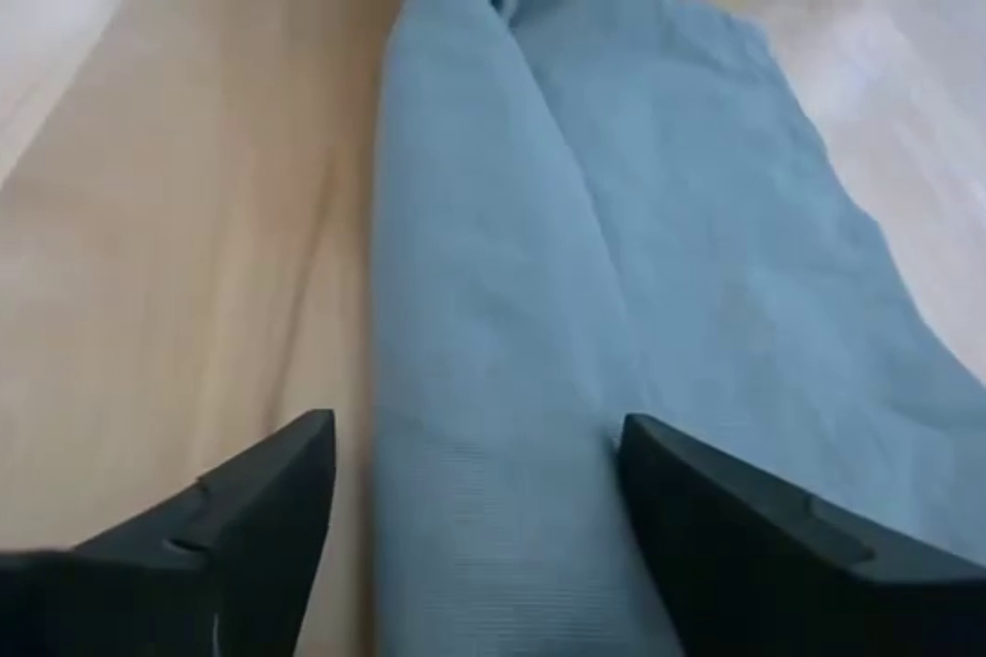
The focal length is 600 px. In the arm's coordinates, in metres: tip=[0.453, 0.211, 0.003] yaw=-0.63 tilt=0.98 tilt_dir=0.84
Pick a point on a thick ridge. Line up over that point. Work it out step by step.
Thick ridge: pixel (479, 329)
Going straight down, the gripper lands at: (484, 432)
Offset right in the image ≈ -0.002 m
Offset up in the image ≈ 0.017 m
Image right, in the arm's axes = (cos(yaw), sin(yaw)) = (cos(-0.63), sin(-0.63)) = (0.808, -0.589)
Image up, in the arm's axes = (-sin(yaw), cos(yaw)) = (0.589, 0.808)
Move = offset right × image right + offset up × image up = -0.002 × (0.808, -0.589) + 0.017 × (0.589, 0.808) = (0.008, 0.015) m
Target = tip + move = (0.453, 0.211) + (0.008, 0.015) = (0.461, 0.226) m
Length of the move = √(0.008² + 0.015²) = 0.017 m
Lined up already (within 0.02 m)? 0.017 < 0.02, so yes
